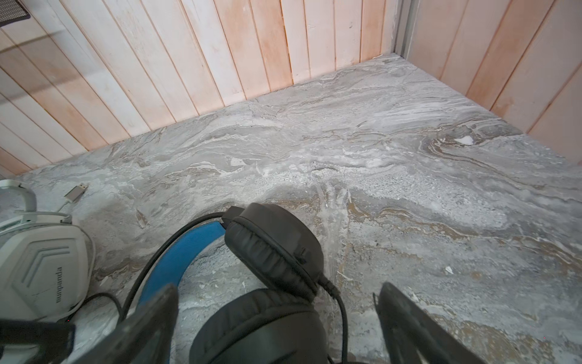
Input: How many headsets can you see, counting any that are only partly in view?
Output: Two
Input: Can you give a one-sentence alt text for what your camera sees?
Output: A black headset with a blue inner headband lies on a grey marbled surface near a white headset, with wood-panelled walls behind.
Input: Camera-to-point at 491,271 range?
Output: Around 194 millimetres.
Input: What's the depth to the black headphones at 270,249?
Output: Around 158 millimetres.
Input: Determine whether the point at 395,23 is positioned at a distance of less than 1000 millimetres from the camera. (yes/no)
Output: Yes.
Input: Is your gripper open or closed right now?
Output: Open
